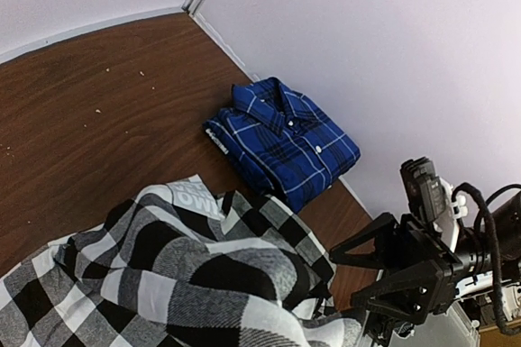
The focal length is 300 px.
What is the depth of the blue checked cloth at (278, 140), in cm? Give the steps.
Physical size ≈ 23.2 cm
Edges: (231, 94), (326, 188)
Apparent size = √((326 - 231)² + (188 - 94)²) = 134 px
Distance = focal length × physical size / apparent size = 300 × 23.2 / 134 = 51.9 cm
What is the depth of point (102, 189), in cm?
31.7
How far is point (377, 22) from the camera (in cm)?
48.4
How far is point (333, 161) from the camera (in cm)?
55.7
